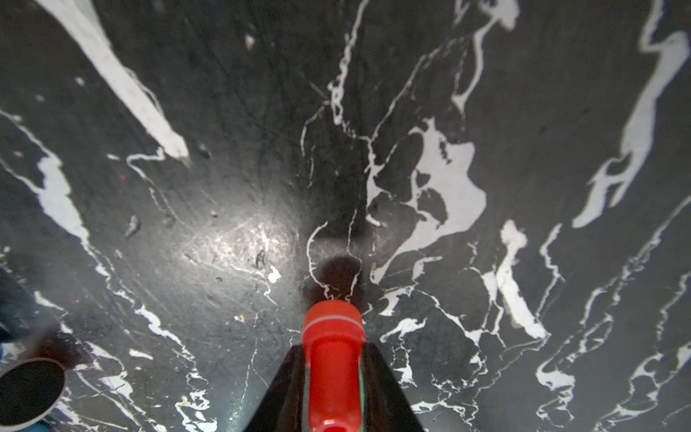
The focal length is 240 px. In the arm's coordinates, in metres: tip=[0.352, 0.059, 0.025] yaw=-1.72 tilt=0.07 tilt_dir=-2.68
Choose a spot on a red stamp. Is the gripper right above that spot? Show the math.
Red stamp: at (333, 325)
Spot straight below the gripper: (337, 356)
Offset right in the image: about -0.001 m
Offset up in the image: about 0.014 m
Image right, in the arm's axes = (cos(yaw), sin(yaw)) = (cos(-1.72), sin(-1.72)) = (-0.149, -0.989)
Image up, in the arm's axes = (-sin(yaw), cos(yaw)) = (0.989, -0.149)
Move = offset right * image right + offset up * image up = -0.001 * (-0.149, -0.989) + 0.014 * (0.989, -0.149) = (0.014, -0.001) m
New position = tip + move = (0.352, 0.059) + (0.014, -0.001) = (0.366, 0.058) m
Length of the move = sqrt(0.014^2 + (-0.001)^2) = 0.014 m
Lined up (within 0.02 m)? 0.014 < 0.02, so yes
